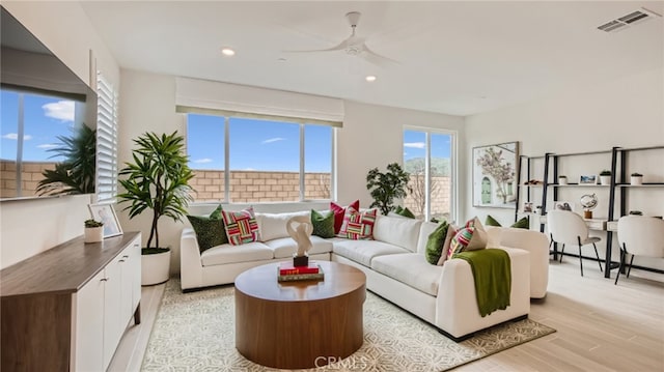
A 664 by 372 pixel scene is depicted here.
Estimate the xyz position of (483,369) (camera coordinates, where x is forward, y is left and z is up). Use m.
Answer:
(2.12, -1.00, -1.20)

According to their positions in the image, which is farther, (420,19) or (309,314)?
(420,19)

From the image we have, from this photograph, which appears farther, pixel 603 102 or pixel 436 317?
pixel 603 102

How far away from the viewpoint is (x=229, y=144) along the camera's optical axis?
4855 millimetres

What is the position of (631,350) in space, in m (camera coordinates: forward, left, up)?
(2.38, -2.19, -1.21)

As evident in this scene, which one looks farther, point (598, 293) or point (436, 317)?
point (598, 293)

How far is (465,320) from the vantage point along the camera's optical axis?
2.47 metres

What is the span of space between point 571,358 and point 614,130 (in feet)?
12.8

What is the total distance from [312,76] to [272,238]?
7.43 ft

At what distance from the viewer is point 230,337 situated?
100 inches

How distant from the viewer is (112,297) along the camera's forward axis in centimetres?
193

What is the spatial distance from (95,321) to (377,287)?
243 centimetres

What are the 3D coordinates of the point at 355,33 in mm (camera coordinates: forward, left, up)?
(3064, -221, 1441)

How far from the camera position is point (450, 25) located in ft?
9.63

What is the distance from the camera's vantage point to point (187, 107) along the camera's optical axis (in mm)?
4414

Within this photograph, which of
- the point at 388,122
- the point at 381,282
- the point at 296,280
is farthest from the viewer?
the point at 388,122

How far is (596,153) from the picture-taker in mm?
4859

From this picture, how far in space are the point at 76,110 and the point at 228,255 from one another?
2087 mm

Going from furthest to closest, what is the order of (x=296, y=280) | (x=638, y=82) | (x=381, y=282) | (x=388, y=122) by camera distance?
1. (x=388, y=122)
2. (x=638, y=82)
3. (x=381, y=282)
4. (x=296, y=280)

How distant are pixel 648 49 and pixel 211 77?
5129 millimetres

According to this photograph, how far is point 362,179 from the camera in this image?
5.80 m

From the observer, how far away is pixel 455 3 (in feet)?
8.46

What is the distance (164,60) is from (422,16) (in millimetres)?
2930
